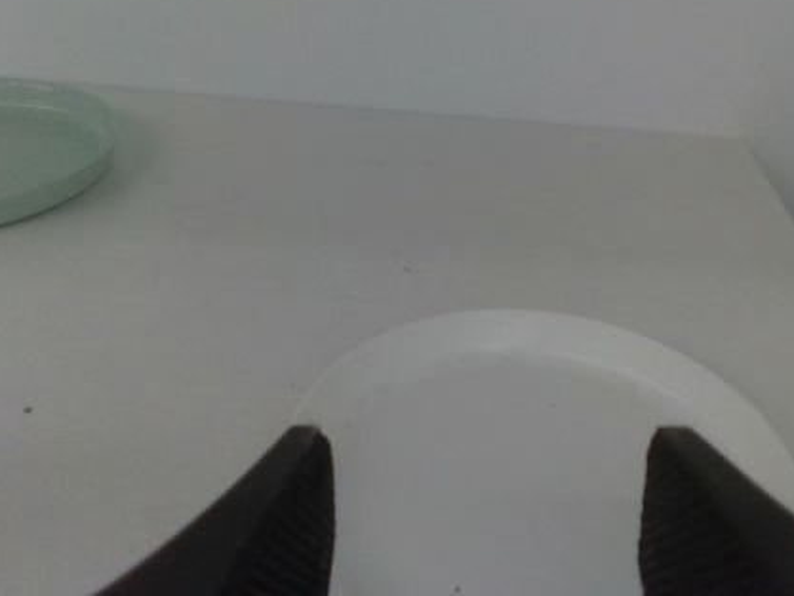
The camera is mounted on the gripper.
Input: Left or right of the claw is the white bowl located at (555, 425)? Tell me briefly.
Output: The white bowl located at (555, 425)? right.
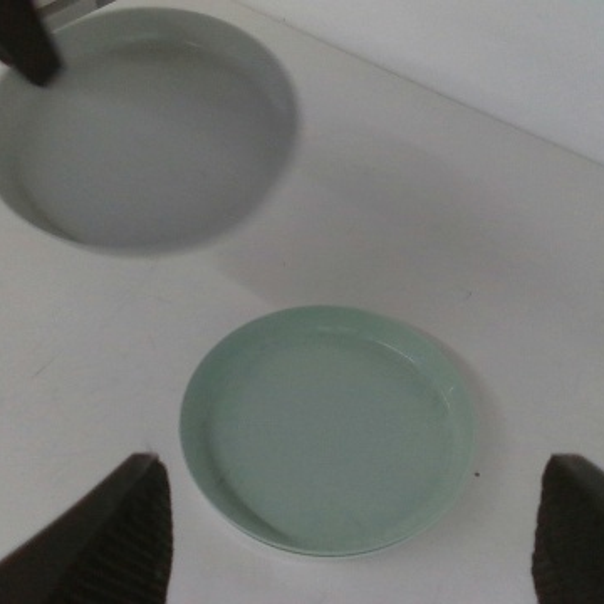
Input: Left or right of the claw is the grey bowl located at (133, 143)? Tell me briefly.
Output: The grey bowl located at (133, 143)? left.
